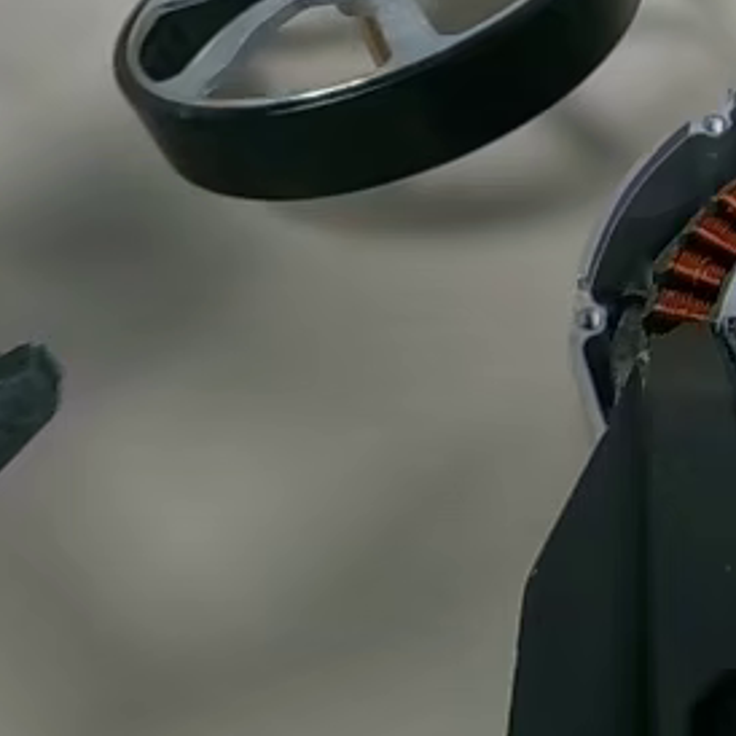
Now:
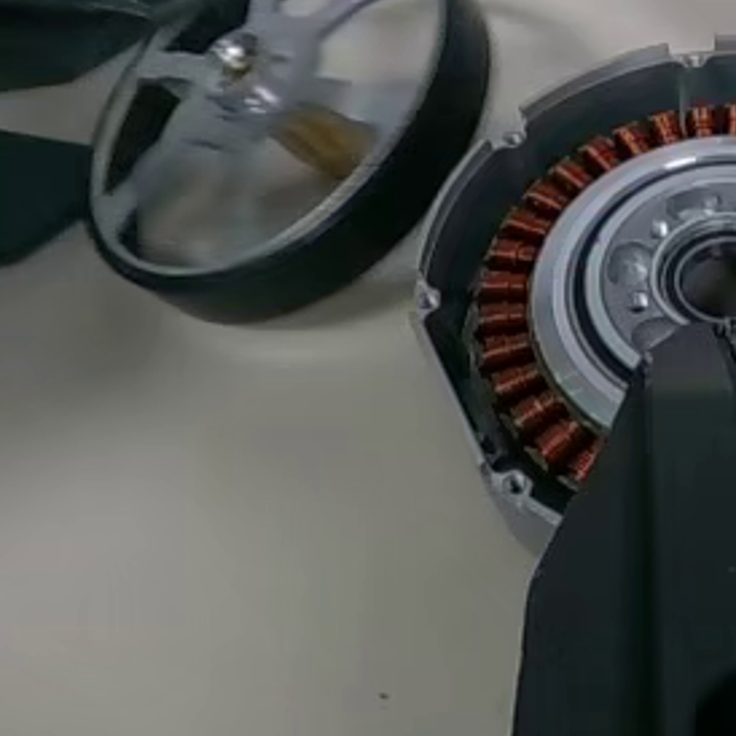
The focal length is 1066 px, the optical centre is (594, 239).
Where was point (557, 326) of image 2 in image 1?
out of view
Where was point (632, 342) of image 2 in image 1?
out of view
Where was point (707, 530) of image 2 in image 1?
on the gripper
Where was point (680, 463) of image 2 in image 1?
on the gripper
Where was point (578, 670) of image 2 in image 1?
on the gripper
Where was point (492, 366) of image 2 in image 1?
hidden
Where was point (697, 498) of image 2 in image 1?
on the gripper
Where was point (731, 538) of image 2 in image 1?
on the gripper
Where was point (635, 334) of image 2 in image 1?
out of view
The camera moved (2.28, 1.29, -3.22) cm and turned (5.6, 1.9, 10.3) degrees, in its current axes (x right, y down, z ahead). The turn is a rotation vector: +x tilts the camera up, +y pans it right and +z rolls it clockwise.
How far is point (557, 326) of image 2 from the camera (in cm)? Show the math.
Same point in image 1: out of view, so can't triangulate
Depth by eye ≈ 15.4 cm
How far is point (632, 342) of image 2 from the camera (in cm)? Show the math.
Same point in image 1: out of view, so can't triangulate
Depth by eye ≈ 15.1 cm
